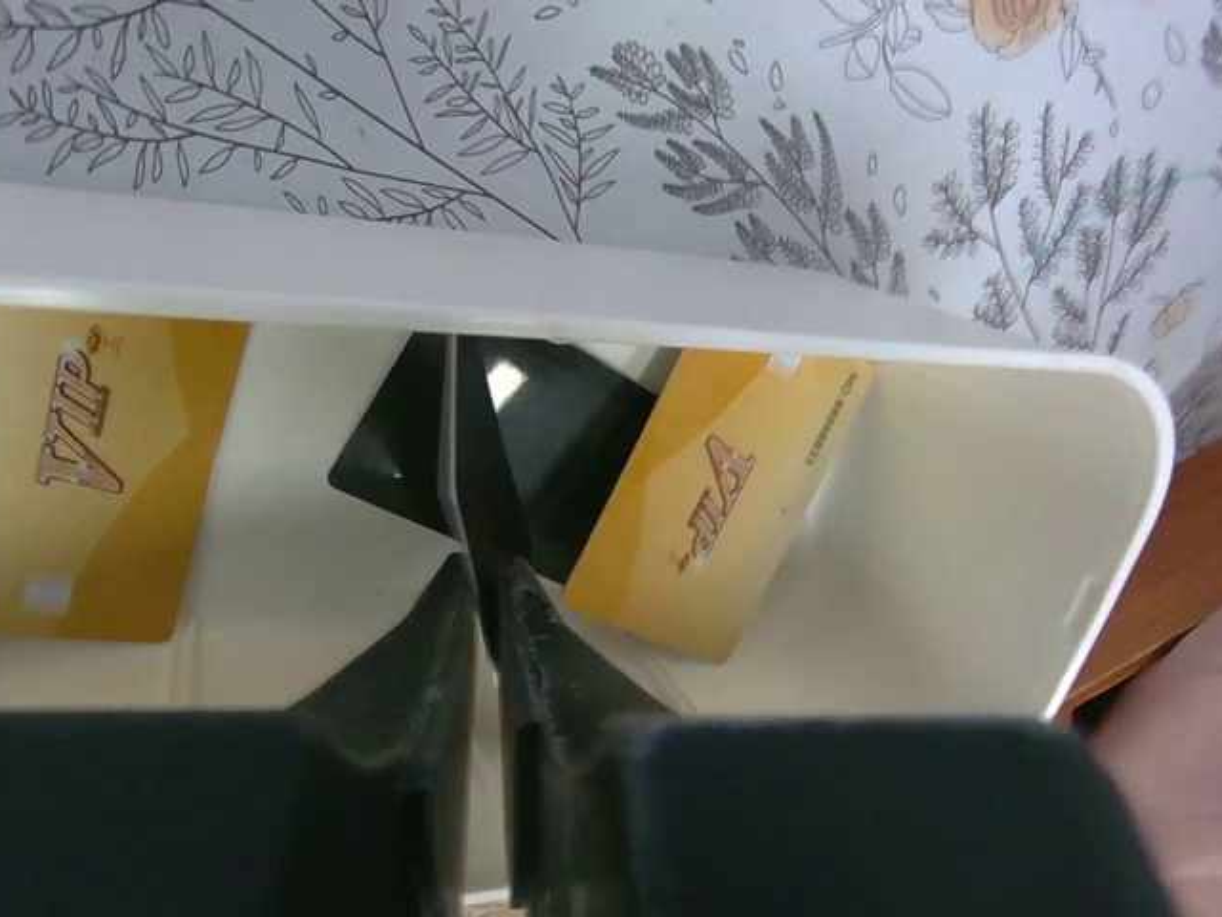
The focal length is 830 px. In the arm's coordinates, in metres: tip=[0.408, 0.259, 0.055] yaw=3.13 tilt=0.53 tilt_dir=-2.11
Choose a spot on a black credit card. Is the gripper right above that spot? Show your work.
Black credit card: pixel (569, 405)
Where the gripper would land: (431, 468)
Gap right in the image ≈ 0.032 m
Gap up in the image ≈ 0.014 m
Image right, in the arm's axes = (cos(yaw), sin(yaw)) = (cos(3.13), sin(3.13)) = (-1.000, 0.012)
Image up, in the arm's axes = (-sin(yaw), cos(yaw)) = (-0.012, -1.000)
Move = gap right × image right + gap up × image up = 0.032 × (-1.000, 0.012) + 0.014 × (-0.012, -1.000) = (-0.032, -0.014) m
Goal = tip + move = (0.408, 0.259) + (-0.032, -0.014) = (0.376, 0.245) m
Distance to move = √((-0.032)² + (-0.014)²) = 0.035 m
Lined up (within 0.02 m)? 0.035 ≥ 0.02, so no
